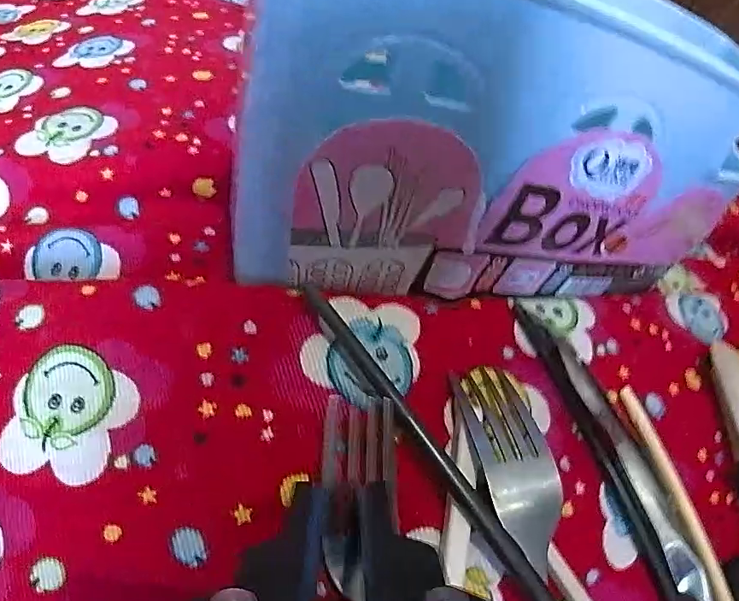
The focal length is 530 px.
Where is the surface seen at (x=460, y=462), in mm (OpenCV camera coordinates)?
(25, 43, 136)

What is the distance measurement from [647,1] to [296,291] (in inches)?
6.60

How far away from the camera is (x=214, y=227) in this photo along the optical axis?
0.627 feet

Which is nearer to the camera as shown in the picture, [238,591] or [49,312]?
[238,591]

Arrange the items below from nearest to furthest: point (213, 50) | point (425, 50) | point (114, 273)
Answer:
point (425, 50)
point (114, 273)
point (213, 50)

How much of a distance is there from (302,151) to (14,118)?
149mm

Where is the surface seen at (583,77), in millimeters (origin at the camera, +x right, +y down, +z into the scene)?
(52, -55, 113)

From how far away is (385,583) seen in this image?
0.268ft

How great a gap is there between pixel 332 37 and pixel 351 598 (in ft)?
0.414

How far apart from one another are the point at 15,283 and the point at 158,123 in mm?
90

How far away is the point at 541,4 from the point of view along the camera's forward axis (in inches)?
3.80

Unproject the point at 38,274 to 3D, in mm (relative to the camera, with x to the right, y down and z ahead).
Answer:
(-114, -12, 157)

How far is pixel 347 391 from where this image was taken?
0.144 m

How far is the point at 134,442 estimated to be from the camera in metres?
0.120

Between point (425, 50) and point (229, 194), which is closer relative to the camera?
point (425, 50)

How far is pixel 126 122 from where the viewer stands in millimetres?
191

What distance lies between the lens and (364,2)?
0.096 meters

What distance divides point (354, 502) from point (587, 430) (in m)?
0.080

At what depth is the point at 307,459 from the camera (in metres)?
0.130

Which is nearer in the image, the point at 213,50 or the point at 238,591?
the point at 238,591

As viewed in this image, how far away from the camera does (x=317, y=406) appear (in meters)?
0.139

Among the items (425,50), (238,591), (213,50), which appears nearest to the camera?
(238,591)

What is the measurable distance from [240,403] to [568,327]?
4.62 inches
